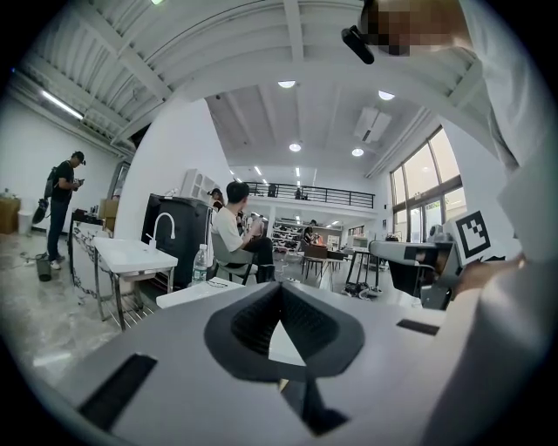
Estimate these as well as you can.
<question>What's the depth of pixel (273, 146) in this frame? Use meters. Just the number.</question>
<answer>6.25</answer>
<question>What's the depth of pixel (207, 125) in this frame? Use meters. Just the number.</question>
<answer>2.47</answer>
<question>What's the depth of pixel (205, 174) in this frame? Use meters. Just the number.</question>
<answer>2.58</answer>
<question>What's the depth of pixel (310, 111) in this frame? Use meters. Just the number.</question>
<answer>4.36</answer>
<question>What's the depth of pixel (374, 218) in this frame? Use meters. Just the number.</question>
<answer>5.77</answer>
